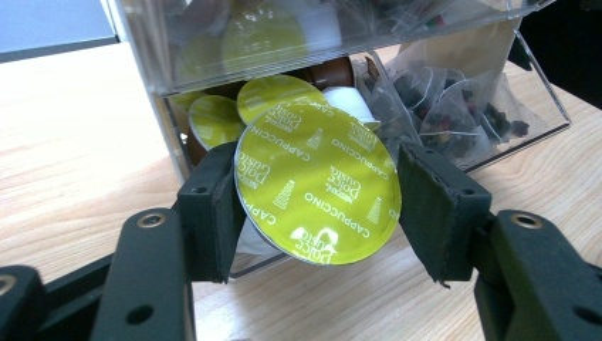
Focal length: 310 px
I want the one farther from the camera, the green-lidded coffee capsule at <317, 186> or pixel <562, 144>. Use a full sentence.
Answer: Comparing the green-lidded coffee capsule at <317, 186> with pixel <562, 144>, the object at greater depth is pixel <562, 144>.
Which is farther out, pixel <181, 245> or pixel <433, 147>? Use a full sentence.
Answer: Out of pixel <181, 245> and pixel <433, 147>, the one further from the camera is pixel <433, 147>.
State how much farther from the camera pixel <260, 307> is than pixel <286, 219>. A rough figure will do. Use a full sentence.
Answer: Compared with pixel <286, 219>, pixel <260, 307> is farther from the lens by 12 cm.
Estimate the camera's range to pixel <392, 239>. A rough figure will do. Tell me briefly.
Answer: Measured from the camera, pixel <392, 239> is 24 cm away.
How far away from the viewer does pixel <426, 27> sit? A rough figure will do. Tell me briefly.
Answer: The camera's distance to pixel <426, 27> comes out to 18 cm.
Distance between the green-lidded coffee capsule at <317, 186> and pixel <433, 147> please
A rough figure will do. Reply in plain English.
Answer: Straight-line distance, the green-lidded coffee capsule at <317, 186> to pixel <433, 147>: 16 cm.
